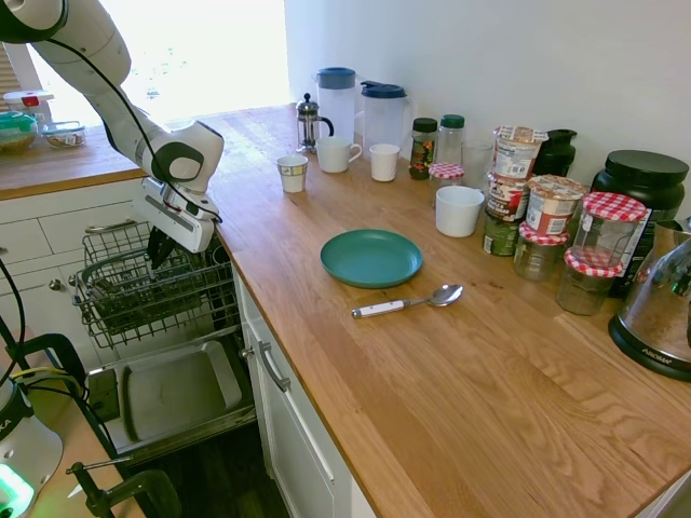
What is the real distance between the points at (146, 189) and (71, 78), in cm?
36.2
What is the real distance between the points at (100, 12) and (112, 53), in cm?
5.0
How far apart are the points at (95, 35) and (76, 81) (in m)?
0.077
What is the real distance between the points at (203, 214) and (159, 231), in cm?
13.9
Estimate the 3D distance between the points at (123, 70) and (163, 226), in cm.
38.0
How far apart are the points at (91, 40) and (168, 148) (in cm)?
23.4
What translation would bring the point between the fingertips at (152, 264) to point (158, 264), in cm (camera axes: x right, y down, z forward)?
1.5, 0.0, -0.7
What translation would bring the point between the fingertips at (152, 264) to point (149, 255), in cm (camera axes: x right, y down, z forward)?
-0.1, -2.2, -1.4
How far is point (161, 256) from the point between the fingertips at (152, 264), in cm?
4.3
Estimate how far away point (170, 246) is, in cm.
94.8
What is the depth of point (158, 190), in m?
0.922
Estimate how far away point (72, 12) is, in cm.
52.0
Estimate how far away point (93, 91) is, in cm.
61.2
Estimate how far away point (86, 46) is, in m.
0.554
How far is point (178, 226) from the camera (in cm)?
91.3
